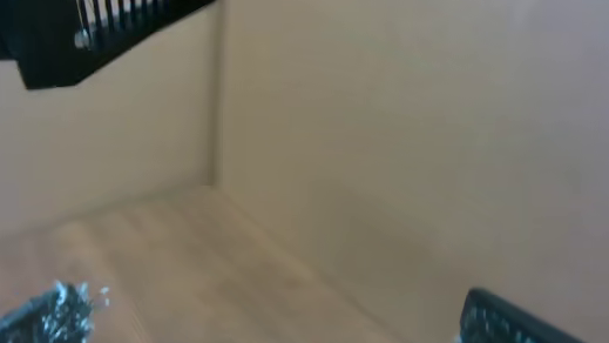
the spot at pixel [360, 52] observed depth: 67 cm.
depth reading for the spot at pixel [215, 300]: 78 cm.
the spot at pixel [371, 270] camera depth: 78 cm.
